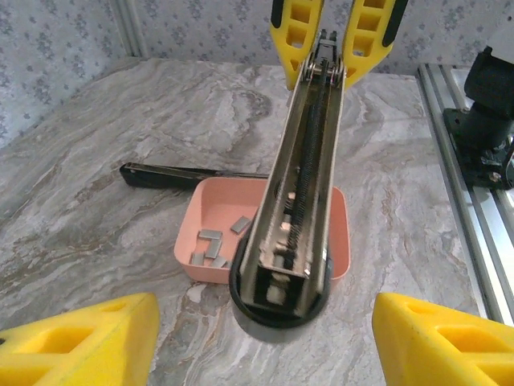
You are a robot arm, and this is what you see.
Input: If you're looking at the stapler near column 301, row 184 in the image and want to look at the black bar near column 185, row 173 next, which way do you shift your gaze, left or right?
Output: left
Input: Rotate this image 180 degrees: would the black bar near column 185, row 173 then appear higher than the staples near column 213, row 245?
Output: no
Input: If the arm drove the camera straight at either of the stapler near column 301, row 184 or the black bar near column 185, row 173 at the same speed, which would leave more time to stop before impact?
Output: the black bar
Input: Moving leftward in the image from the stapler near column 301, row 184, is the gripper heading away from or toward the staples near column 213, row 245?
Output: toward
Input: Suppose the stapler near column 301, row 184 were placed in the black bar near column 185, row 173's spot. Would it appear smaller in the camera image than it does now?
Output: yes
